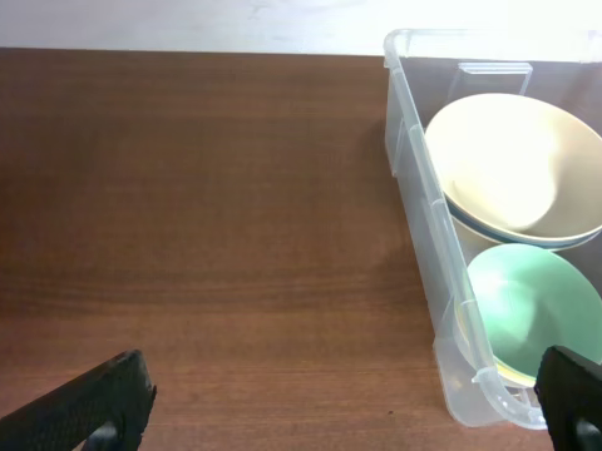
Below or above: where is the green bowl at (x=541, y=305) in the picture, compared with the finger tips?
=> Above.
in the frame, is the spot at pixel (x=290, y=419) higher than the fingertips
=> No.
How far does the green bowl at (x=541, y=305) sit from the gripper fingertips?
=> Roughly 0.331 metres.
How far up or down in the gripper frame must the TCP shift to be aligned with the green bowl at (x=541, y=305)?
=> Down by 0.155 metres.
